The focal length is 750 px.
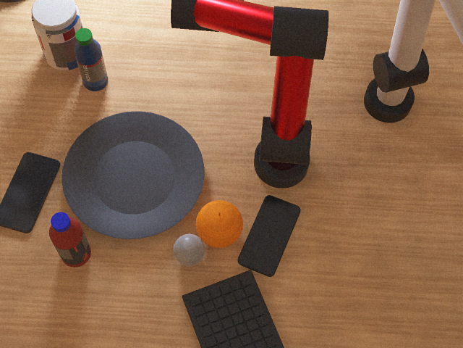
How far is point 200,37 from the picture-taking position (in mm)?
1549

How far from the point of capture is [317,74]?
59.62 inches

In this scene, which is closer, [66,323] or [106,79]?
[66,323]

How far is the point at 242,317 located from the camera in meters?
1.277

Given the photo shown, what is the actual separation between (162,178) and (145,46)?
0.308 m

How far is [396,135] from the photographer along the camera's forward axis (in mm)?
1456

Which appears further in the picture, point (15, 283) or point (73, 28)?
point (73, 28)

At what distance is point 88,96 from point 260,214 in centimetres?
42.1

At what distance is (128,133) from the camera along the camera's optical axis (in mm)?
1436

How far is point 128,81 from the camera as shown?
4.915 feet

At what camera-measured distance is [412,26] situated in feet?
4.101

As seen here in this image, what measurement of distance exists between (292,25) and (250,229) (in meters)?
0.391

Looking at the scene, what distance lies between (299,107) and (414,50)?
0.233 m

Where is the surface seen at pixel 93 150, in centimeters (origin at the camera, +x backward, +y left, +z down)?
(-141.7, 26.2, -4.5)

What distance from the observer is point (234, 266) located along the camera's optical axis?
133.2 cm

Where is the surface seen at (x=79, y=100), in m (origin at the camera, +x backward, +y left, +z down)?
(-1.477, 0.300, -0.145)

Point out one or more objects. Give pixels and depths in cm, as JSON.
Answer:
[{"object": "plate", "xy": [133, 175], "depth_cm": 140.3}]

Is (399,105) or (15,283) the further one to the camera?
(399,105)
